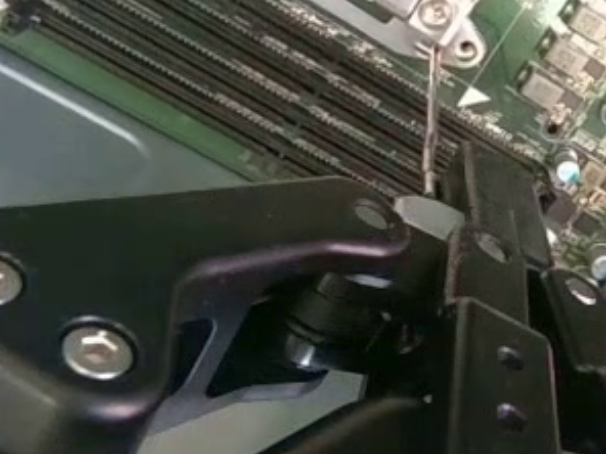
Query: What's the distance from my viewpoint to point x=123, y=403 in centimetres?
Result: 7.1 centimetres
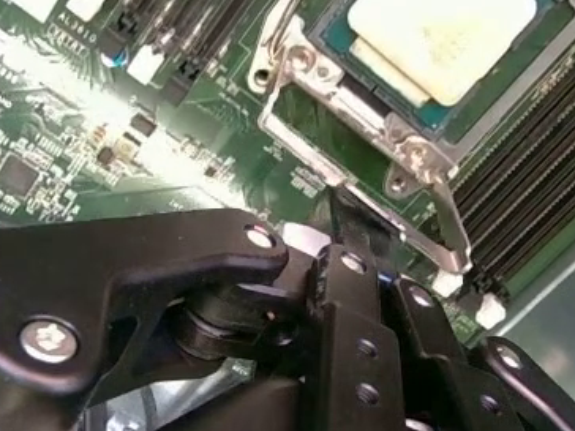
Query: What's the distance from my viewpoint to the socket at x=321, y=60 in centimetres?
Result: 19.0 centimetres
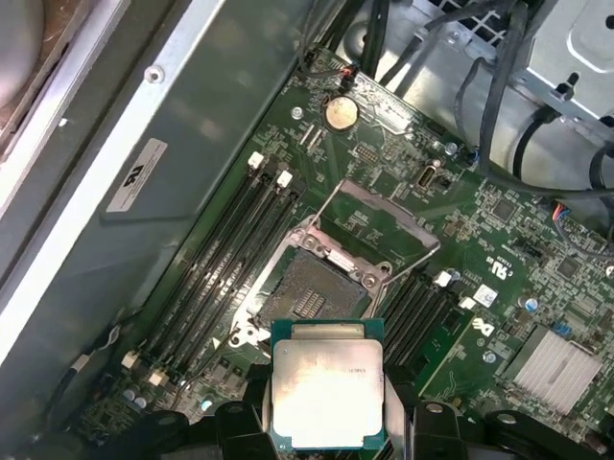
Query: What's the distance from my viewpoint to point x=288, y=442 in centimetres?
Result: 14.2 centimetres
